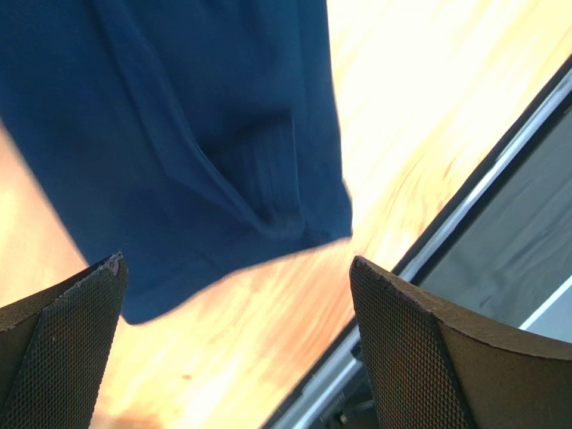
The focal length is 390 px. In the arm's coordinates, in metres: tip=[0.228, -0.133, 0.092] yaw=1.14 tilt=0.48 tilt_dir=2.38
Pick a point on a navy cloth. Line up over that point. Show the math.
Navy cloth: at (160, 96)
Spot straight below the gripper: (214, 193)
Error right in the picture ~ -0.026 m
Error up in the picture ~ 0.055 m
Picture right, in the arm's axes = (cos(yaw), sin(yaw)) = (cos(1.14), sin(1.14)) = (0.418, 0.909)
Picture up, in the arm's axes = (-sin(yaw), cos(yaw)) = (-0.909, 0.418)
Move = error right * picture right + error up * picture up = -0.026 * (0.418, 0.909) + 0.055 * (-0.909, 0.418) = (-0.061, -0.001) m
New position = tip + move = (0.228, -0.133) + (-0.061, -0.001) = (0.167, -0.134) m
Length of the move = sqrt((-0.061)**2 + (-0.001)**2) = 0.061 m
Already lined up (within 0.02 m)? 0.061 >= 0.02, so no
